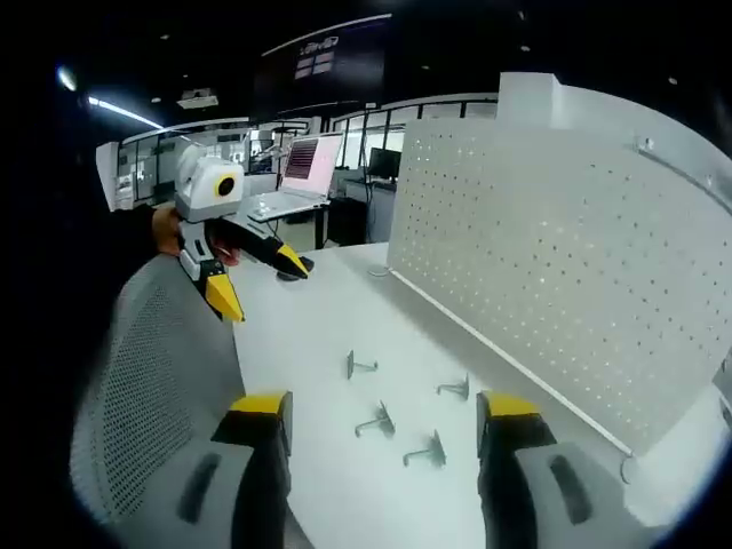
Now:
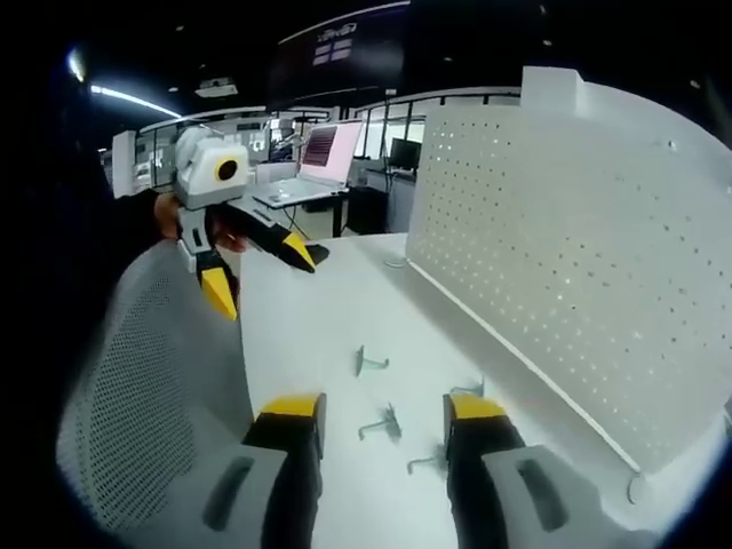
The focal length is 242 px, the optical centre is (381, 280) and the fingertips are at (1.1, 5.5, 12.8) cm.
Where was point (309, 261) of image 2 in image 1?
[303, 269]
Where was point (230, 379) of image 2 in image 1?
[228, 384]
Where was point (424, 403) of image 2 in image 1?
[414, 400]
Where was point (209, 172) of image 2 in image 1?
[210, 188]
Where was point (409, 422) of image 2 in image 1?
[400, 418]
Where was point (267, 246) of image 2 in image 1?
[261, 257]
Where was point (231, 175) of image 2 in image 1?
[229, 191]
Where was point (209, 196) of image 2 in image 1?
[209, 210]
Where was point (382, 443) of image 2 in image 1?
[377, 439]
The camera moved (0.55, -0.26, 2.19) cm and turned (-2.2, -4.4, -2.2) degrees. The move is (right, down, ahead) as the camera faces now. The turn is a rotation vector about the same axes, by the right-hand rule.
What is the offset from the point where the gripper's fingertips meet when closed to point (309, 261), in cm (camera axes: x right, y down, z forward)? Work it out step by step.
Same point in image 1: (303, 269)
Lens distortion: too large to triangulate
Estimated depth ≈ 24.6 cm
Right of the camera ≈ -7.5 cm
Down from the camera ≈ -2.0 cm
Offset = (right, down, depth) − fingertips = (-7.5, -2.0, 24.6) − (1.1, 5.5, 12.8) = (-8.6, -7.5, 11.8) cm
Between the fingers? no
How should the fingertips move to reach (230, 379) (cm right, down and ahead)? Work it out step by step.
Same point in image 1: (228, 384)
Lens distortion: too large to triangulate
Estimated depth ≈ 24.5 cm
Right of the camera ≈ -19.1 cm
Down from the camera ≈ 12.5 cm
Offset = (right, down, depth) − fingertips = (-19.1, 12.5, 24.5) − (1.1, 5.5, 12.8) = (-20.2, 7.0, 11.7) cm
Between the fingers? no
